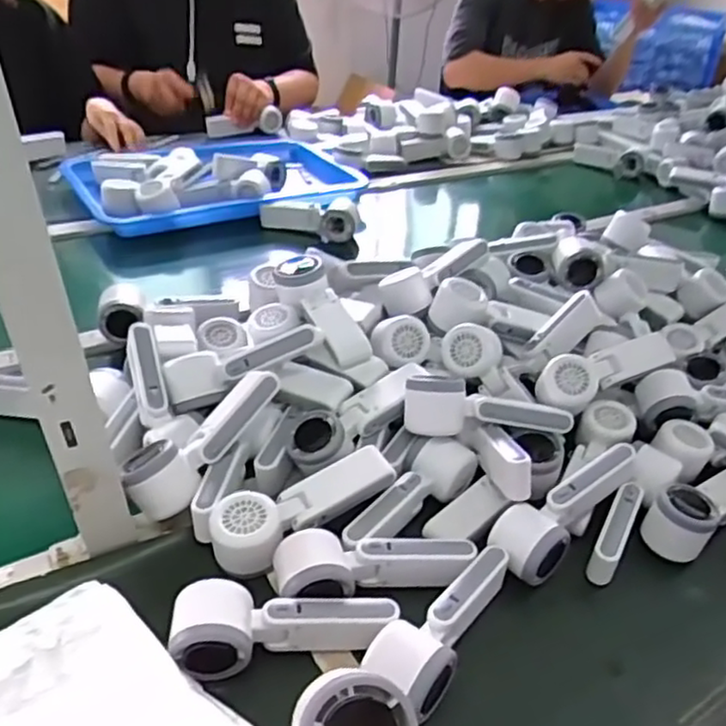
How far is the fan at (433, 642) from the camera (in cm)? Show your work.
Endpoints: (498, 547), (402, 690)
True span ≈ 13.7 cm
Apparent span = √((498 − 402)² + (690 − 547)²) = 172 px
Focal length ≈ 680 px
Depth = focal length × true span ÷ apparent span = 680 × 13.7 ÷ 172 = 54.2 cm
